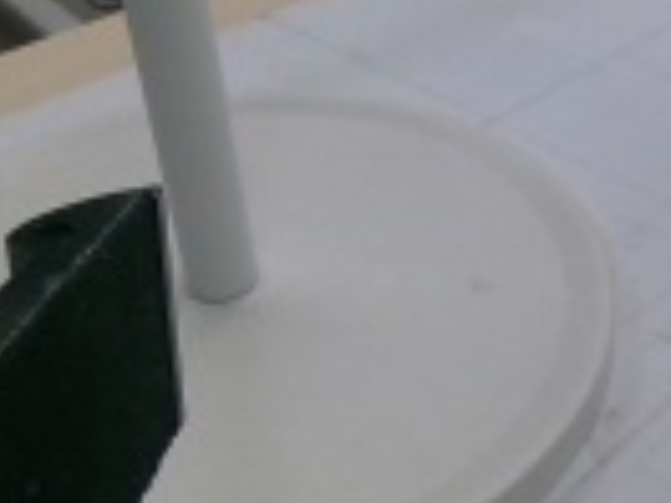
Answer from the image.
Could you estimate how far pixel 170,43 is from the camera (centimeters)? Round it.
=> 25 cm
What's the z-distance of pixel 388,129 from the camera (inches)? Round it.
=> 14 in
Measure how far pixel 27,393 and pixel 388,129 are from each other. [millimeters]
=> 289 mm
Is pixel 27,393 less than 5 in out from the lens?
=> Yes
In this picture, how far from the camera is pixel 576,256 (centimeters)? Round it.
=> 30 cm
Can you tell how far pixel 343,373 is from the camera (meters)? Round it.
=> 0.27 m
